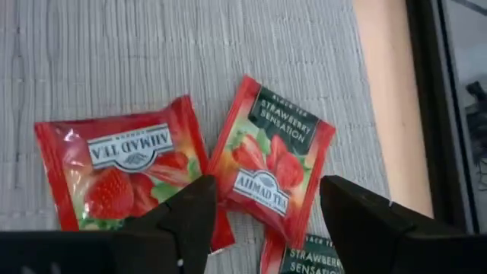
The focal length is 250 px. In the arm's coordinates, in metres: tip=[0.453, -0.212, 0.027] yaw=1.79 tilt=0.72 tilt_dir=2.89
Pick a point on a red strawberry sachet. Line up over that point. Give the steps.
Red strawberry sachet: at (271, 169)
Where the gripper would land: (255, 183)
Gap right in the picture ≈ 0.010 m
Gap up in the picture ≈ 0.008 m
Picture right, in the arm's axes = (cos(yaw), sin(yaw)) = (cos(1.79), sin(1.79)) = (-0.217, 0.976)
Picture up, in the arm's axes = (-sin(yaw), cos(yaw)) = (-0.976, -0.217)
Move = gap right · picture right + gap up · picture up = 0.010 · (-0.217, 0.976) + 0.008 · (-0.976, -0.217) = (-0.010, 0.008) m
Target = tip + move = (0.453, -0.212) + (-0.010, 0.008) = (0.443, -0.204) m
Distance to move = √((-0.010)² + 0.008²) = 0.013 m
Lined up before the move (within 0.02 m)? 0.013 < 0.02, so yes
